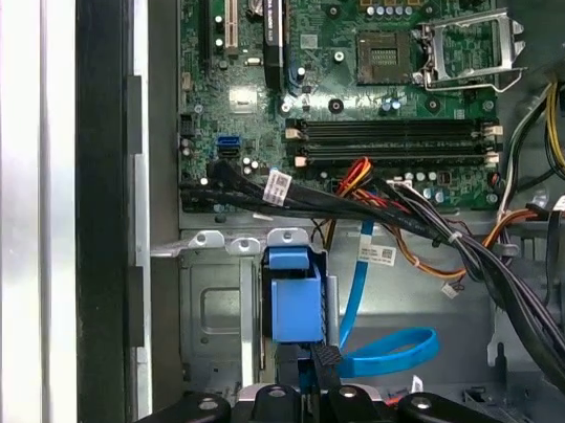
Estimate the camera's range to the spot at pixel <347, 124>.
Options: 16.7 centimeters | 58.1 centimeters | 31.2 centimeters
31.2 centimeters
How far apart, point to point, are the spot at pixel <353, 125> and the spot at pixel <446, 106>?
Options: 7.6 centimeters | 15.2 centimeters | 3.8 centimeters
7.6 centimeters
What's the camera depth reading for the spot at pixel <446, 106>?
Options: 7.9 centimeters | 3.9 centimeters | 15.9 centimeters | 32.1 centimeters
32.1 centimeters
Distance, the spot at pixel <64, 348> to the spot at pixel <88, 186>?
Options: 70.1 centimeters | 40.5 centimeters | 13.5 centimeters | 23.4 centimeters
23.4 centimeters
